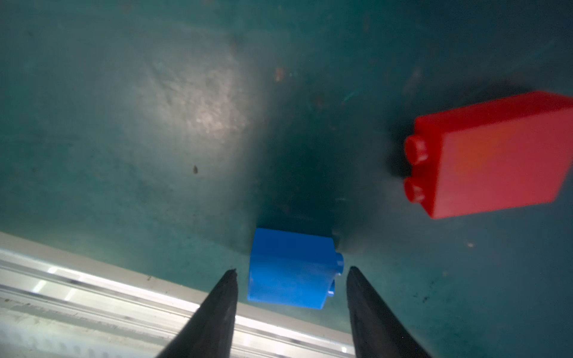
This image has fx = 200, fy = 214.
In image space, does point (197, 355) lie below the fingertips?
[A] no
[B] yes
[B]
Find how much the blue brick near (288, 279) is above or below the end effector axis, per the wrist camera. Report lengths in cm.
up 0.6 centimeters
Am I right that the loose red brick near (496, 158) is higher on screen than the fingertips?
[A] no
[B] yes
[B]
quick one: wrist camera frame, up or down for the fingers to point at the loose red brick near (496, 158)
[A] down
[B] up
[B]
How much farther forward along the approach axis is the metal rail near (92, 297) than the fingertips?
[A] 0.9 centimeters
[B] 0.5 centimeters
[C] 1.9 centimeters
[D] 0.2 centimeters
[C]
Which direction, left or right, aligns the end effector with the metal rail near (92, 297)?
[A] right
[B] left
[B]
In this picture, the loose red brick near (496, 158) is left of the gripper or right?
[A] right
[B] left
[A]
